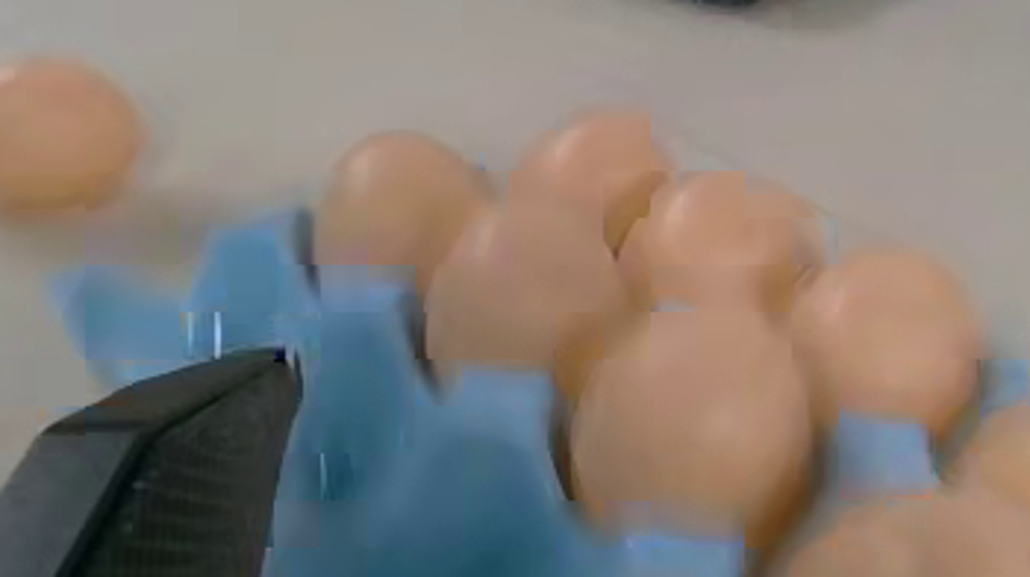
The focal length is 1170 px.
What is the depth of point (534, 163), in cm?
29.4
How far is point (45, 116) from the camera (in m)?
0.308
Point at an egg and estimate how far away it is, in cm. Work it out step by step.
Location: (45, 136)
Edge pixels: (38, 60), (38, 210)
Apparent size = 210 - 60 = 150 px
Actual size ≈ 4.0 cm
Depth = focal length · actual size / apparent size = 1170 · 4.0 / 150 = 31.2 cm
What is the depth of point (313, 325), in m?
0.237
